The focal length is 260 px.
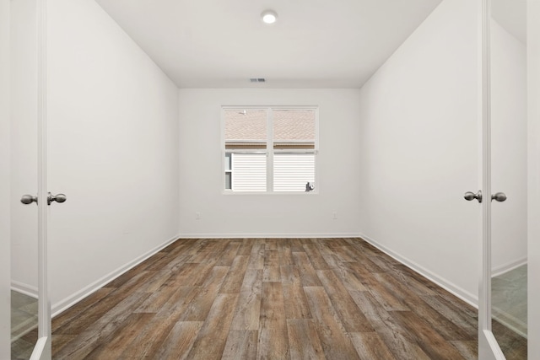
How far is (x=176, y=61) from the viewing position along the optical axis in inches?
152

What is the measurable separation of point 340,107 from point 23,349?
4988 millimetres

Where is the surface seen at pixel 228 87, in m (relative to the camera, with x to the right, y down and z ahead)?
(-0.77, -1.72, 4.87)

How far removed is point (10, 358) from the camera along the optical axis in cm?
117

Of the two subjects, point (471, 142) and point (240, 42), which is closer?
point (471, 142)

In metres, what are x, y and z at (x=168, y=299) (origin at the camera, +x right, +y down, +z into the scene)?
(-0.88, 1.03, 2.27)

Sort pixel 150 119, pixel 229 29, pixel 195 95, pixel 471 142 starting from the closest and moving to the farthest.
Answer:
pixel 471 142 < pixel 229 29 < pixel 150 119 < pixel 195 95

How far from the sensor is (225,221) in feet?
16.2

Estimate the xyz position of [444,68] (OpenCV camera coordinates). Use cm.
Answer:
(168, -107, 253)

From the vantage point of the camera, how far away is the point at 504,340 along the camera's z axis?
1270 mm

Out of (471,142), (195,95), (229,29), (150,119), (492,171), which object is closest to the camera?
(492,171)

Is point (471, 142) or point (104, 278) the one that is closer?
point (471, 142)

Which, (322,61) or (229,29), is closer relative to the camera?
(229,29)

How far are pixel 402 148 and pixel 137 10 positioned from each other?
3.41 metres

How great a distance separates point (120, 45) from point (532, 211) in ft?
12.3

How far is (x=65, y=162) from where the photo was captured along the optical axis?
2.13m

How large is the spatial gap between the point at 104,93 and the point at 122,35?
87 centimetres

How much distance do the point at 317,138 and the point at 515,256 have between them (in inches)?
157

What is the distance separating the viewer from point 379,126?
4.08m

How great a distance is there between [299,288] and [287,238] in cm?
238

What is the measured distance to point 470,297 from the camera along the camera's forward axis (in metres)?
2.18

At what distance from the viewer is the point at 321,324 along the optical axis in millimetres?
1836

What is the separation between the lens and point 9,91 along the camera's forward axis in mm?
1163
